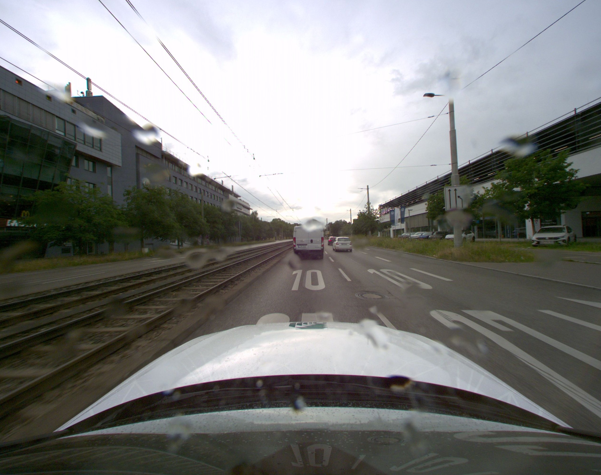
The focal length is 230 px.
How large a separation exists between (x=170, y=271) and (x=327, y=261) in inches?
335

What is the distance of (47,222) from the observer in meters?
21.0

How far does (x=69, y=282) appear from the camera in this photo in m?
9.77

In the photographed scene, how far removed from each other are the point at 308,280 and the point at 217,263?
8401 mm

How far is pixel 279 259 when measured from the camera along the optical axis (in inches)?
554

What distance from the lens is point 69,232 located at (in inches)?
832

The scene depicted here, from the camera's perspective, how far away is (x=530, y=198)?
1819 centimetres

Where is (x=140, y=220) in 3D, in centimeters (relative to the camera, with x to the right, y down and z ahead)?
(-2005, -208, 2924)

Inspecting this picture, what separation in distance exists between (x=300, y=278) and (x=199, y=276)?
3.99 metres

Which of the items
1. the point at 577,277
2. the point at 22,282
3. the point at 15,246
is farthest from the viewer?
the point at 15,246

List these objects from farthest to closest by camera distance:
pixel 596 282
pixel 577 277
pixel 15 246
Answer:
1. pixel 15 246
2. pixel 577 277
3. pixel 596 282

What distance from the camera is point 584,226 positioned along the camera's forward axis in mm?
26948

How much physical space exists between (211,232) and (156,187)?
50.8 ft

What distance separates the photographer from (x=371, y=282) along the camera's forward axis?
7521 mm

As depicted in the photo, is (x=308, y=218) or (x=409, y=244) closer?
(x=308, y=218)

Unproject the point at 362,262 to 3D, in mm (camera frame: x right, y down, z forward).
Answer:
(3437, 1392, 12751)

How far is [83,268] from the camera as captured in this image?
1773cm

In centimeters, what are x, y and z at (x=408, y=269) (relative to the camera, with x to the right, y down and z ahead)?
(476, 139, 1000)

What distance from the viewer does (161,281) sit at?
8.61 m

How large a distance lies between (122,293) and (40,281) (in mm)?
8070

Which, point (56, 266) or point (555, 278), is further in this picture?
point (56, 266)

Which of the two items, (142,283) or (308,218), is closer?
(142,283)

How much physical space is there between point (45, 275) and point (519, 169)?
3615 cm
